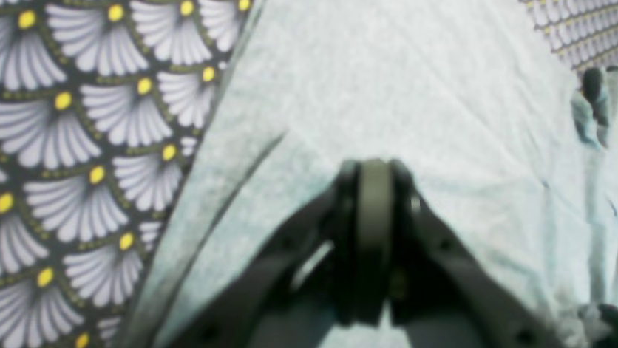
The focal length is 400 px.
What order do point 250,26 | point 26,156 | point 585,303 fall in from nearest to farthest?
1. point 26,156
2. point 250,26
3. point 585,303

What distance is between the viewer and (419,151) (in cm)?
26.5

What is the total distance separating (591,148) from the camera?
45.6 cm

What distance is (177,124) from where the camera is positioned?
183 mm

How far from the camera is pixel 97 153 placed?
6.51 inches

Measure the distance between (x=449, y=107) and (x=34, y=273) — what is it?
10.08 inches

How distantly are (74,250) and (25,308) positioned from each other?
0.02 m

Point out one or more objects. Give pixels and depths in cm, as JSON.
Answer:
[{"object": "T-shirt", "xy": [400, 50], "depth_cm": 26.2}]

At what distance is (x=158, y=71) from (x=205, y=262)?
0.271 feet

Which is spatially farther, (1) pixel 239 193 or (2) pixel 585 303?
(2) pixel 585 303

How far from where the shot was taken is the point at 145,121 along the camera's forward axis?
0.18m

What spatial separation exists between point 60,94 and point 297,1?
11.8 centimetres

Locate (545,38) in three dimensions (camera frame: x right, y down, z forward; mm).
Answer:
(242, -139, 395)

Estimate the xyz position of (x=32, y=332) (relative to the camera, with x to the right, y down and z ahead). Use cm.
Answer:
(-9.6, 5.6, 14.9)

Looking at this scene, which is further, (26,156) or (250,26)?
(250,26)

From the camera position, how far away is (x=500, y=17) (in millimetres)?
339

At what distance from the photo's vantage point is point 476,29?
316 mm

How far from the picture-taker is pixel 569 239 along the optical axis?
0.41m
